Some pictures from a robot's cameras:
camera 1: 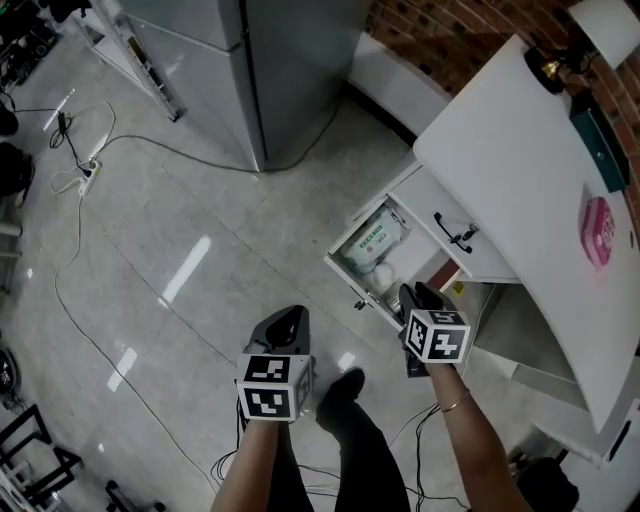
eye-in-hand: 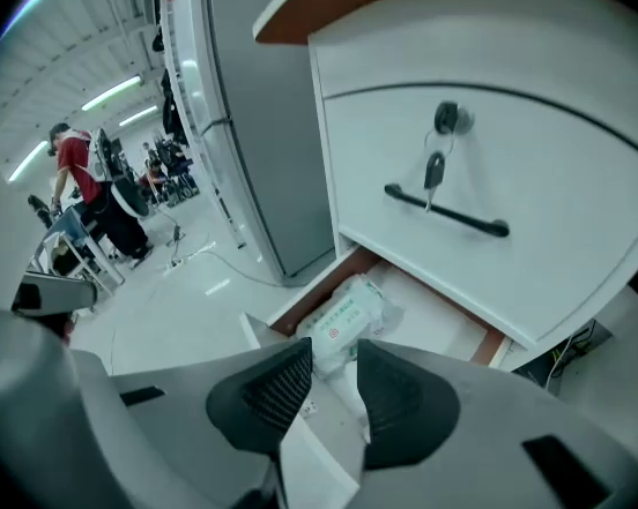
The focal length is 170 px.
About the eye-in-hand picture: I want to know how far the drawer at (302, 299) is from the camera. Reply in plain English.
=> Roughly 326 mm.
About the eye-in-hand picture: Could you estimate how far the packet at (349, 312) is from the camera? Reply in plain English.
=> Maybe 339 mm.
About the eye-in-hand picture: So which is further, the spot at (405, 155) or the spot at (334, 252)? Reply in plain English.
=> The spot at (334, 252) is the farther one.
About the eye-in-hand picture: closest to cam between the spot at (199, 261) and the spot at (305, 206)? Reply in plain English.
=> Looks like the spot at (305, 206).
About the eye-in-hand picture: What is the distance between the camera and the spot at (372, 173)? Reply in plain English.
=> It's roughly 208 mm from the lens.
